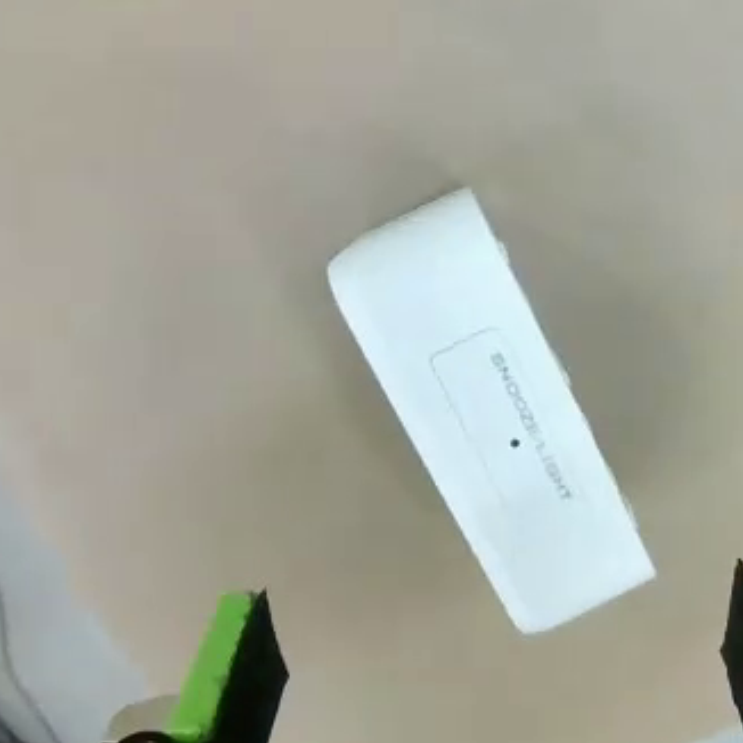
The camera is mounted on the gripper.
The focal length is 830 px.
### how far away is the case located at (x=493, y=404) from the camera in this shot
Close to 9.1 inches.

